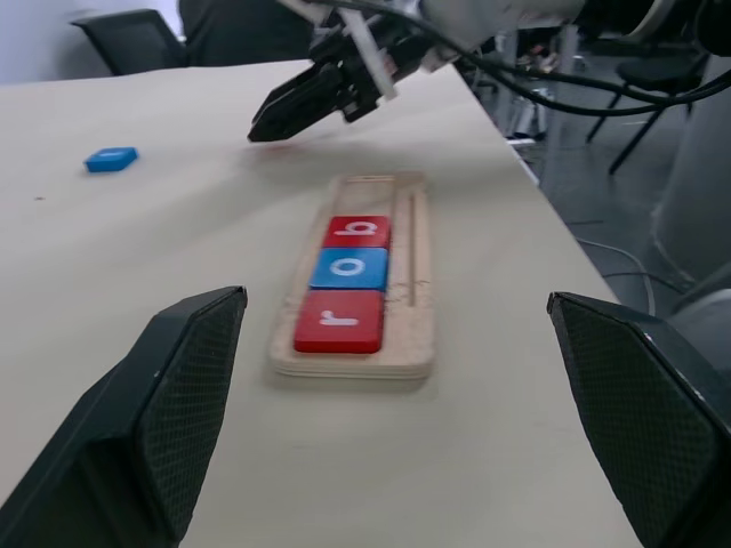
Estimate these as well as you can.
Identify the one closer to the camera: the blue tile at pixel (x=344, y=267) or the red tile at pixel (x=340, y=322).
red tile

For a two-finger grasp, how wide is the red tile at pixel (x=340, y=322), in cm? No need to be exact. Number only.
3

